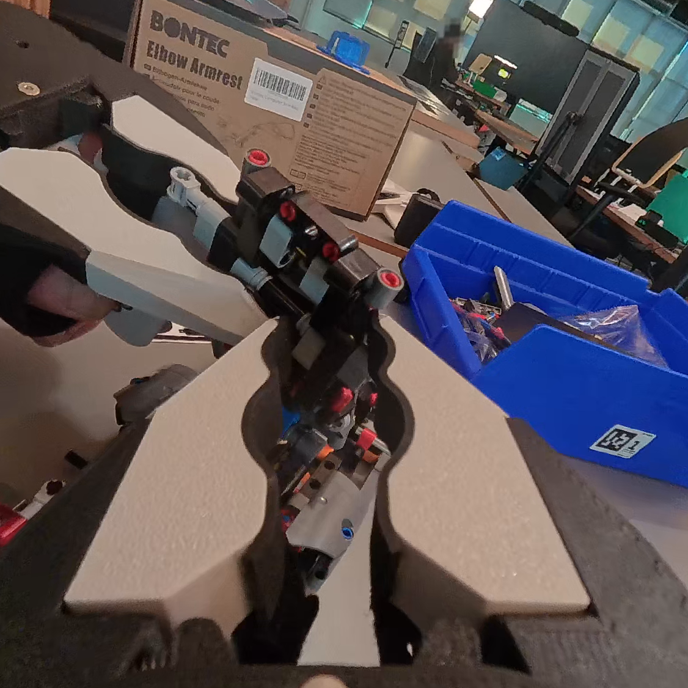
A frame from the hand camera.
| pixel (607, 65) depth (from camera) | 142.0 cm |
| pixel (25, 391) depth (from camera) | 23.8 cm |
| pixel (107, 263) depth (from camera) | 13.8 cm |
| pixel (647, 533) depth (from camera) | 35.4 cm |
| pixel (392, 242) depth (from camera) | 60.4 cm |
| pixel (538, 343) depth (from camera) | 30.5 cm |
